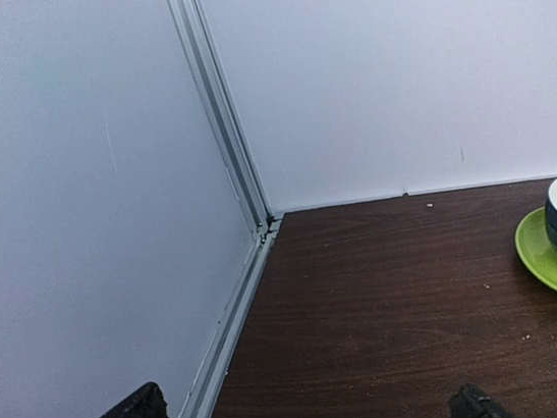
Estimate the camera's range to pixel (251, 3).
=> Maybe 0.403 m.
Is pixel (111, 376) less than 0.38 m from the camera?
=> Yes.
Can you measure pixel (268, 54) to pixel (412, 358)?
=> roughly 0.398 m
